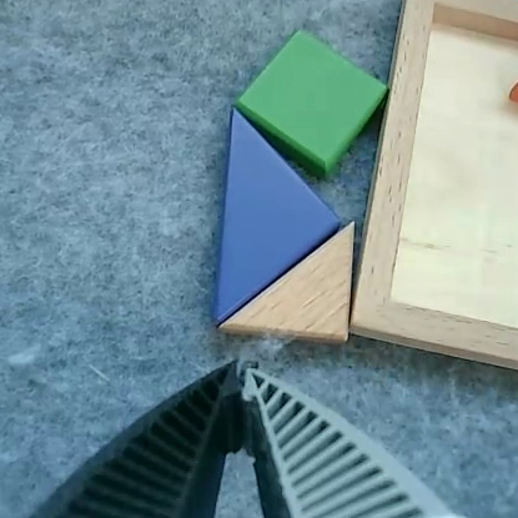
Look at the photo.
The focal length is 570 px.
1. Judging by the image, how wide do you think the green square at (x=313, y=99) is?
about 0.032 meters
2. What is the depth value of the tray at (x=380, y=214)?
about 0.157 meters
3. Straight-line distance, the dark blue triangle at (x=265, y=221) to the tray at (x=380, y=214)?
about 0.032 meters
